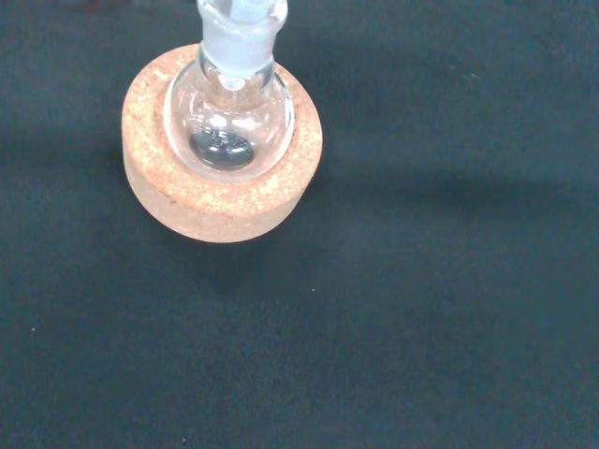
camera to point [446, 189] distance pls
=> Roughly 10.8in.
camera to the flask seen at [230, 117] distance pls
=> Roughly 8.1in.
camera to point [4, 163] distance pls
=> Roughly 8.8in.
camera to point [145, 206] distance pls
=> Roughly 8.9in.
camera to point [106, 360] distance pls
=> Roughly 8.1in.
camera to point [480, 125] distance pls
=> Roughly 11.7in.
